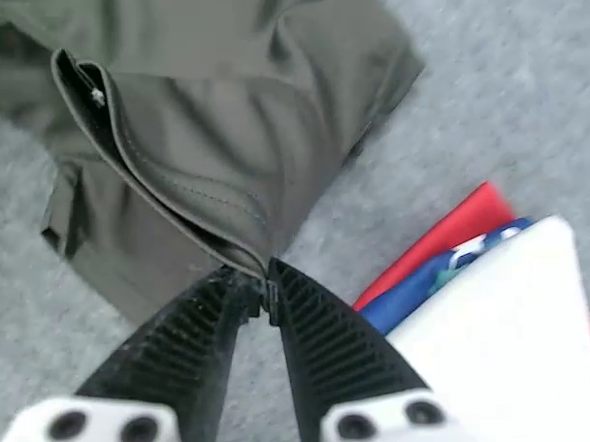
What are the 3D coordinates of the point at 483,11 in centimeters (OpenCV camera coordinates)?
(11.4, -12.7, 26.7)

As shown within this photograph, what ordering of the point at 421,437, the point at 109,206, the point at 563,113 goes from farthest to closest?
the point at 563,113
the point at 109,206
the point at 421,437

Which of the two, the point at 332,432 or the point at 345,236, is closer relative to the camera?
the point at 332,432

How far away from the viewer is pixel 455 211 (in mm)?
285

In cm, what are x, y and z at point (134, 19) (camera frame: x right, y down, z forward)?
(-8.4, -10.5, 22.8)

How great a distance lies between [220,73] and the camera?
235 mm

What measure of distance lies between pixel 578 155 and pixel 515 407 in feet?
0.553

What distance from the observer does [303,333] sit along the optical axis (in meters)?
0.103

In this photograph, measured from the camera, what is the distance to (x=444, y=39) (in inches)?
10.50

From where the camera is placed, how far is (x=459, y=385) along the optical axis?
25.5 cm

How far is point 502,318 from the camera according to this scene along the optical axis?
249mm

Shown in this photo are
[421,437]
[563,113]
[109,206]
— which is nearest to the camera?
[421,437]

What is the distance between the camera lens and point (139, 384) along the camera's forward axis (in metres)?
0.083

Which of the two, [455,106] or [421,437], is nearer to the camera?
[421,437]

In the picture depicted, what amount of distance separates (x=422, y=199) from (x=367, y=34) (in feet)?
0.354

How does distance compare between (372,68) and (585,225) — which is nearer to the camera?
(372,68)

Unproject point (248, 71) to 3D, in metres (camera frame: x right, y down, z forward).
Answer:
(-0.025, -0.082, 0.238)

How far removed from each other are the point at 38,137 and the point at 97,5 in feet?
0.249

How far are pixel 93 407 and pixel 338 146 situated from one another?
0.204m

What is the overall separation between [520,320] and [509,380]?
0.039 m

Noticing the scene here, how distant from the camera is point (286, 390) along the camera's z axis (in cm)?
29.2

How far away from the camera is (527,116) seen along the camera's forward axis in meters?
0.286

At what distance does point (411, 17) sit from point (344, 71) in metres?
0.057
